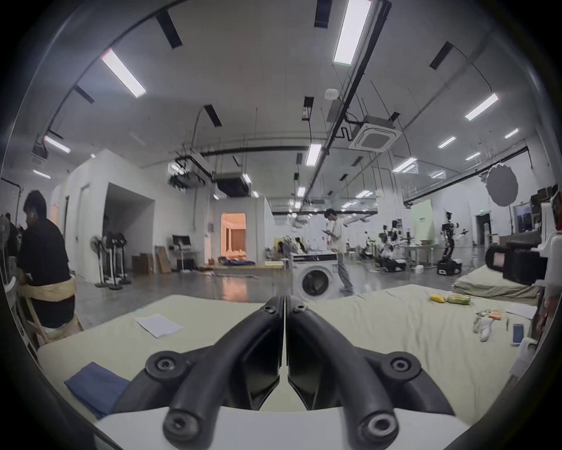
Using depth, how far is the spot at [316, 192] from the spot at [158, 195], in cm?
about 793.8 centimeters
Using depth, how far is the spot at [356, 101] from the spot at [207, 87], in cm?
about 462.9 centimeters
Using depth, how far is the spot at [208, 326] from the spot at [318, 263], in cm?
about 159.4 centimeters
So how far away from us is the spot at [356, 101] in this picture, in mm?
about 4039 millimeters
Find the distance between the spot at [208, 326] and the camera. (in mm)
about 652 millimeters
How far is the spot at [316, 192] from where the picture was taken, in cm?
about 943.2 centimeters
